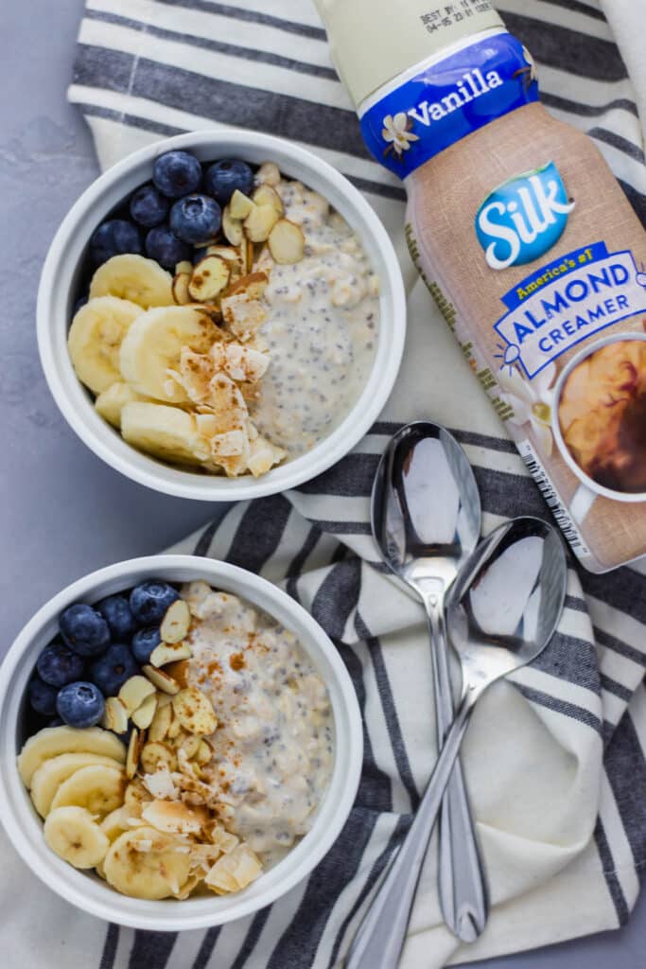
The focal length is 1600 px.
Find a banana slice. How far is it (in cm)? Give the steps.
Location: (67, 745)
Endpoints: (19, 755), (118, 738)
Size in the image = √((118 - 19)² + (755 - 738)²) = 100 px
Real size ≈ 3.1 cm
Distance = focal length × real size / size in the image = 1600 × 3.1 / 100 = 49.6 cm
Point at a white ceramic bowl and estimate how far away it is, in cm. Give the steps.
Location: (66, 297)
Endpoints: (43, 356), (397, 266)
Size in the image = √((397 - 43)² + (356 - 266)²) = 365 px
Real size ≈ 11.2 cm
Distance = focal length × real size / size in the image = 1600 × 11.2 / 365 = 49.1 cm
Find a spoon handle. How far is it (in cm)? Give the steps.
Location: (454, 808)
Endpoints: (434, 599), (469, 939)
Size in the image = √((469 - 434)² + (939 - 599)²) = 342 px
Real size ≈ 11.1 cm
Distance = focal length × real size / size in the image = 1600 × 11.1 / 342 = 51.9 cm
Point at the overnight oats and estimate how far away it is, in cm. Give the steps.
Location: (225, 317)
Endpoints: (225, 474), (228, 160)
Size in the image = √((228 - 225)² + (474 - 160)²) = 314 px
Real size ≈ 9.6 cm
Distance = focal length × real size / size in the image = 1600 × 9.6 / 314 = 48.9 cm
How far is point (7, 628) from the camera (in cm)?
52.8
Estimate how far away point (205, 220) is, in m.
0.485
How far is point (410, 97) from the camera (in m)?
0.465
